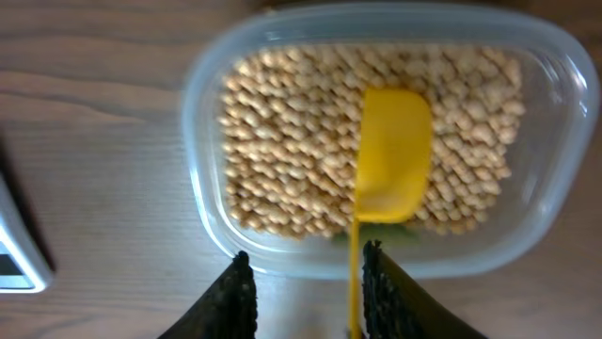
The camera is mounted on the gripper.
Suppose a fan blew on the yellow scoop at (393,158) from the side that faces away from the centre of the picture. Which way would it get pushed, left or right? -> Left
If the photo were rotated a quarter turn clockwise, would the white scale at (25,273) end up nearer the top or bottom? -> Top
